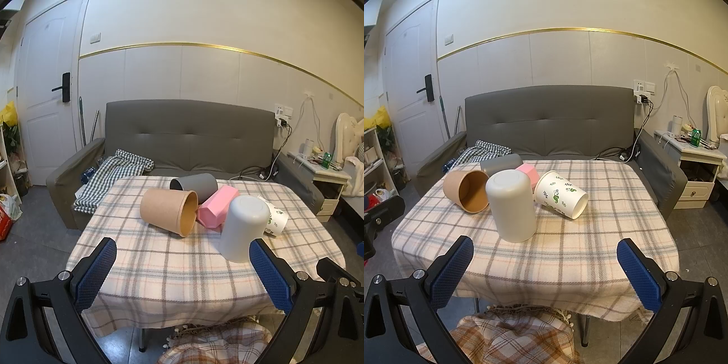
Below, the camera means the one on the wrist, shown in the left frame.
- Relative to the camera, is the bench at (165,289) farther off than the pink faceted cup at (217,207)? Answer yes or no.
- no
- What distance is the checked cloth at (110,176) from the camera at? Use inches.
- 34.0 in
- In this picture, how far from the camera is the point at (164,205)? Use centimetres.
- 29.4 cm
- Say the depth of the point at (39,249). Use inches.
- 29.8 in
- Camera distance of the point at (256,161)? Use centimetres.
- 108.8 cm
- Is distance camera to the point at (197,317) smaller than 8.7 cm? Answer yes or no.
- no
